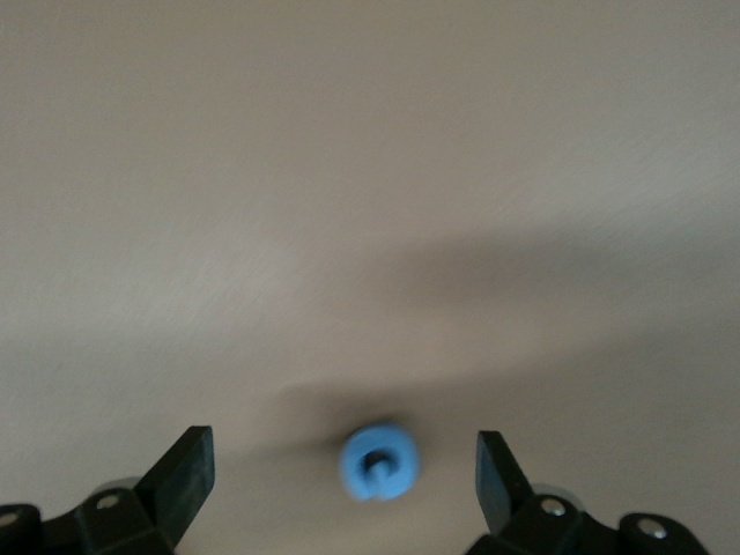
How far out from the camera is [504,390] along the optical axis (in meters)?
0.206

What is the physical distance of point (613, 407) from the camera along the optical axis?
204 mm

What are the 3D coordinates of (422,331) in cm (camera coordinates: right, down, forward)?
(2.3, 2.2, 20.7)

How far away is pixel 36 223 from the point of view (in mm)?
214

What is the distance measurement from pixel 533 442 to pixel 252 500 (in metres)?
0.134

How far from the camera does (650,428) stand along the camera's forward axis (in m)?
0.203

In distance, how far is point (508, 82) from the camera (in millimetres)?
204

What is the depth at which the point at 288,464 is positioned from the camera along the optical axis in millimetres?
210

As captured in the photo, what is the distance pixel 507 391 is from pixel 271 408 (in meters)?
0.110

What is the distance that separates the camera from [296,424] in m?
0.209

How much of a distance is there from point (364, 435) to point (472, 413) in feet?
0.165

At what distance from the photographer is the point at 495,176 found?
0.205 meters

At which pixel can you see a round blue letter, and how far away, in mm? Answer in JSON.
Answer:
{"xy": [379, 458], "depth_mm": 202}

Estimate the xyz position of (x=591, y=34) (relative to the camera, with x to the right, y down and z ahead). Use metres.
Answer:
(0.099, -0.113, 0.203)

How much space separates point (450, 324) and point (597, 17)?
0.509ft
